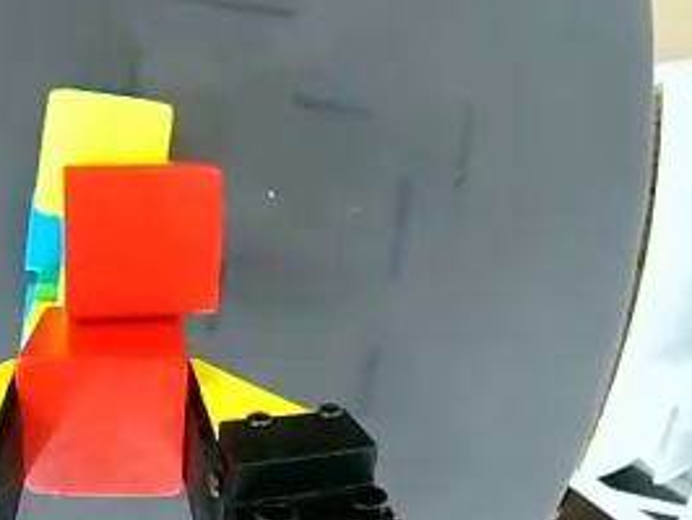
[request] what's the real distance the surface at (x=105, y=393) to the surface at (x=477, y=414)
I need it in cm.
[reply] 26.5 centimeters.
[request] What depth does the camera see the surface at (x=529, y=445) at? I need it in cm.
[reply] 34.2 centimeters.
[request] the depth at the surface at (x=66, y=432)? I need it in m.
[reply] 0.084 meters.
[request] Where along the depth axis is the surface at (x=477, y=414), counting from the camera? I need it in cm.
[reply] 31.1 centimeters.
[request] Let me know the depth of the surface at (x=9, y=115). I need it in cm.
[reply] 17.7 centimeters.
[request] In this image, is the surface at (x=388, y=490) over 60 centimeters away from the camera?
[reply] No.
